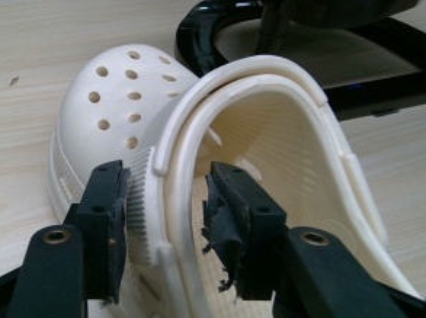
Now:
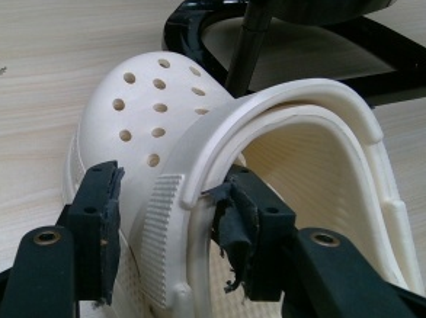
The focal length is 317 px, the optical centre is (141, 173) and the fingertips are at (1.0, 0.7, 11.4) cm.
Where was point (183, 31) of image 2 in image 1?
[196, 35]
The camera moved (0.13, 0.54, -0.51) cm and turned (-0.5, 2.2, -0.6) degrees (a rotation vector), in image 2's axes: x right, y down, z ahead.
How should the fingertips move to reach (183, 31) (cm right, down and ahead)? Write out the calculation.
Same point in image 1: (196, 35)
Lens distortion: small
Without the rotation = (196, 35) rotated by (0.5, -2.2, 0.6) degrees = (185, 33)
Parallax in x = 185 - 183 = 2 px, too small to triangulate
Estimated depth ≈ 32.5 cm
Right of the camera ≈ 4.4 cm
Down from the camera ≈ -14.7 cm
Offset = (right, down, depth) - fingertips = (4.4, -14.7, 32.5) - (1.0, 0.7, 11.4) = (3.4, -15.4, 21.1) cm
Between the fingers? no
